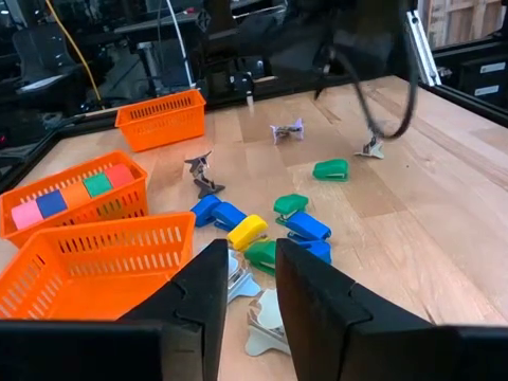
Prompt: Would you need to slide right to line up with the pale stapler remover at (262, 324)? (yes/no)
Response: yes

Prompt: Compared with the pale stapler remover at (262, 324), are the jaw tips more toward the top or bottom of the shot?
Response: The jaw tips are closer to the top edge than the pale stapler remover at (262, 324).

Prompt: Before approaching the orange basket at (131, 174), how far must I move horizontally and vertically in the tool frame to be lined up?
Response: Shift 4.4 inches to the left and 2.4 inches down.

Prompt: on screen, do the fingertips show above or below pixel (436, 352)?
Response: The fingertips appear above pixel (436, 352) in the 2D image.

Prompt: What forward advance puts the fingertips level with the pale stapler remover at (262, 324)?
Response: Looks like 2.9 inches.

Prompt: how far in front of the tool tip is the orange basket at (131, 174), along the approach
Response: Around 11.4 inches forward.

